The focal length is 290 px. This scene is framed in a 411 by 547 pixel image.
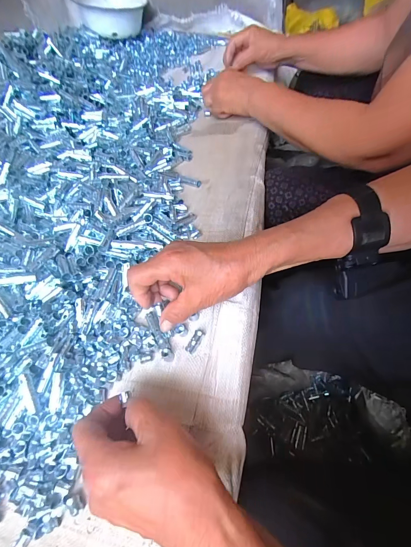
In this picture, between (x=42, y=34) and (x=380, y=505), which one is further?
(x=42, y=34)

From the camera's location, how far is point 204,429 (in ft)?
0.848

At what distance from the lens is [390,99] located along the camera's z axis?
0.329 meters

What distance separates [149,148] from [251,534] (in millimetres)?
502

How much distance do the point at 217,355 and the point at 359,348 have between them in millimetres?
189

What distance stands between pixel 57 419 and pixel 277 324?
0.943 feet

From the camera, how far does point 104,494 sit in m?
0.180

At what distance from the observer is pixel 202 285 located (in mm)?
273

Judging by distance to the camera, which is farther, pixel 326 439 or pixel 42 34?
pixel 42 34

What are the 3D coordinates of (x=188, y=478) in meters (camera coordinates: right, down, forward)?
(-0.010, 0.126, 0.177)

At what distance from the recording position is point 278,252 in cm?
27.4

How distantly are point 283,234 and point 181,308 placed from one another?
0.121 meters

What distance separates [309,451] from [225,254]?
438 mm

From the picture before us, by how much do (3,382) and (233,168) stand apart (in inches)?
15.69

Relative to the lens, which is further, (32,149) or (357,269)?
(32,149)

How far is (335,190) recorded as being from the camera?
0.426 metres

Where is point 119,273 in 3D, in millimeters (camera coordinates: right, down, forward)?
(-105, 1, 364)

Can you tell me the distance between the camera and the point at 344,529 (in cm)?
32.0

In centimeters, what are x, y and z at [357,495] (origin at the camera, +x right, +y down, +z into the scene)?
(18.8, 27.4, 34.8)

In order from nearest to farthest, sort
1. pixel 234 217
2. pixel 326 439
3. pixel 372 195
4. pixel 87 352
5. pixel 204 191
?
pixel 372 195, pixel 87 352, pixel 234 217, pixel 204 191, pixel 326 439

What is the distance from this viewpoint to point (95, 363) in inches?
12.36

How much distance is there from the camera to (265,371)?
56.4 cm

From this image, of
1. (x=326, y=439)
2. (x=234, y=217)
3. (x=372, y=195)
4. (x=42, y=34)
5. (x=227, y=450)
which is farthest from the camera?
(x=42, y=34)
